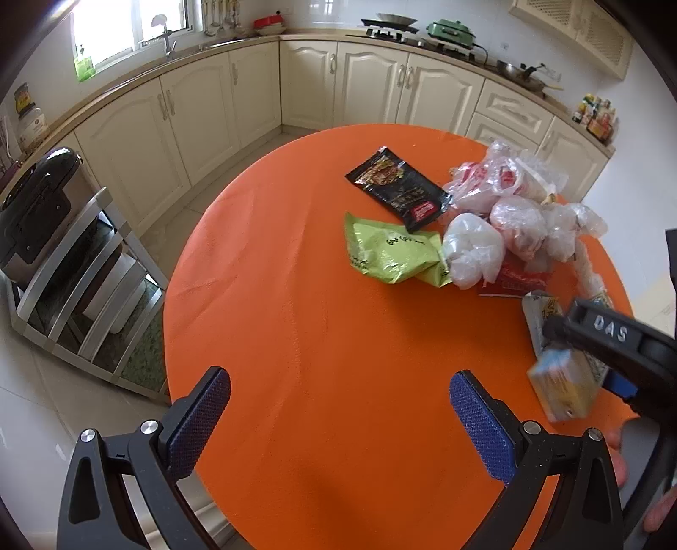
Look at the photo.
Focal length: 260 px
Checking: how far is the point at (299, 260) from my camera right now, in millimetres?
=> Approximately 204 millimetres
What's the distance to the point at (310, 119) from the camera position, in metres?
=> Approximately 1.568 metres
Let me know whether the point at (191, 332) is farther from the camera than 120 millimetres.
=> Yes
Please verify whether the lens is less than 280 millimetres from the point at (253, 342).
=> Yes
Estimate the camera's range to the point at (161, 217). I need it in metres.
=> Approximately 1.174 metres
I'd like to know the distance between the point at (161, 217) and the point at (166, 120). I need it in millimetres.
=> Approximately 536 millimetres
